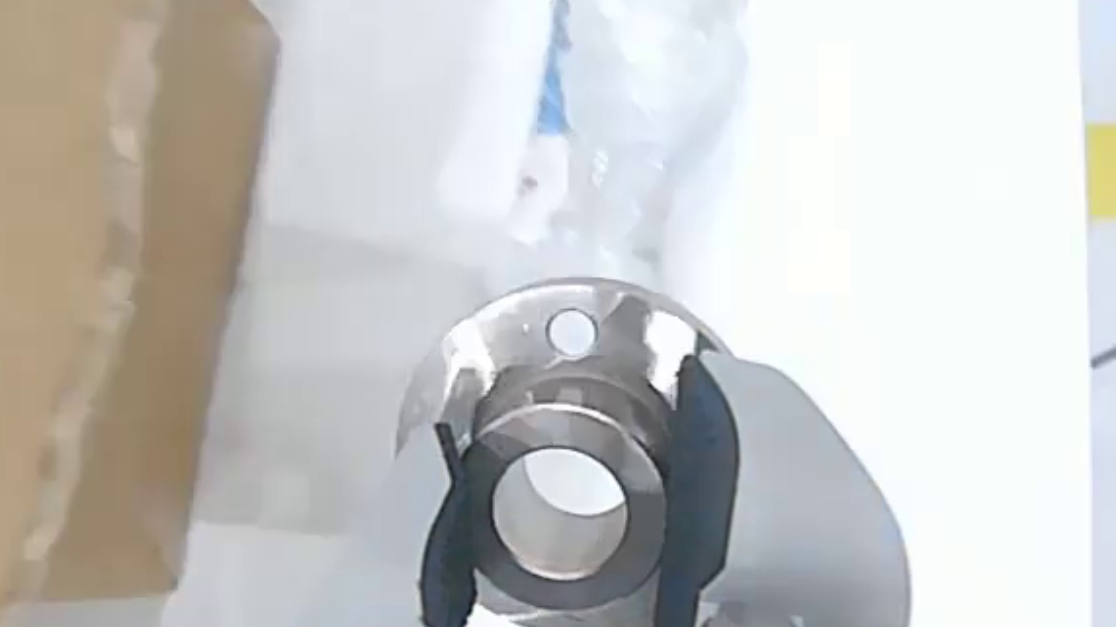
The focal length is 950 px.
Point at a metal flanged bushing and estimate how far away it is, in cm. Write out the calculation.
Pixel: (558, 383)
Edges: (501, 611), (585, 280)
Apparent size = sqrt((585 - 501)^2 + (611 - 280)^2) = 341 px
True size ≈ 4.8 cm
Depth = focal length * true size / apparent size = 950 * 4.8 / 341 = 13.4 cm
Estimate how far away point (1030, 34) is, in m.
0.34
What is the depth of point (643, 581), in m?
0.13
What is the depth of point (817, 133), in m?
0.34
